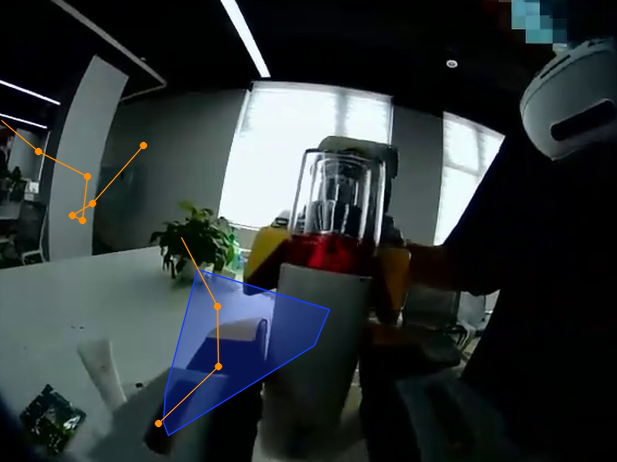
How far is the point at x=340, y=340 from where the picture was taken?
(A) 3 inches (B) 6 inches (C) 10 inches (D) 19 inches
(A)
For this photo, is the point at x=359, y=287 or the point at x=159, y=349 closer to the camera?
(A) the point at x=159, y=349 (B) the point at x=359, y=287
(B)
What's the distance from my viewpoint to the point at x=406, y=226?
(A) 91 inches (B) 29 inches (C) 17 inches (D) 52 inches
(A)
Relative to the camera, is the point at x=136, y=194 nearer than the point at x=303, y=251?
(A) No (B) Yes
(A)
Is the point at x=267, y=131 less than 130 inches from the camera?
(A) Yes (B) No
(A)
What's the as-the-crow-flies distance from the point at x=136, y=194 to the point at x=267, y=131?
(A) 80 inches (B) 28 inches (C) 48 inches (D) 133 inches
(A)
